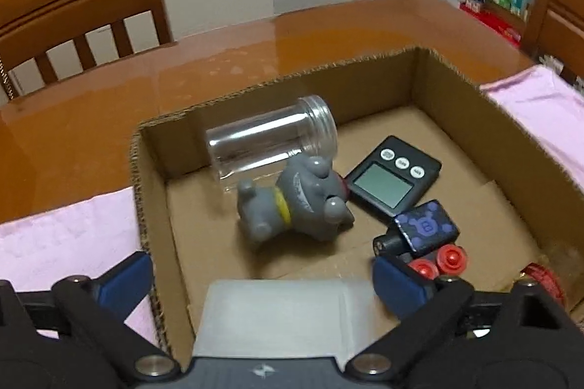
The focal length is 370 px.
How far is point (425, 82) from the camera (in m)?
0.30
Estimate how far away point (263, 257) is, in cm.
23.7
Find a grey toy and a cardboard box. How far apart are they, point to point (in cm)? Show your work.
Grey toy: at (307, 199), depth ≈ 21.3 cm
Cardboard box: at (510, 199), depth ≈ 23.2 cm
Offset in the image plane ≈ 16.1 cm
Depth offset = 23.2 - 21.3 = 1.9 cm
Total distance = √(offset in the image plane² + depth offset²) = √(16.1² + 1.9²) = 16.2 cm
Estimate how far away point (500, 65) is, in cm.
38.2
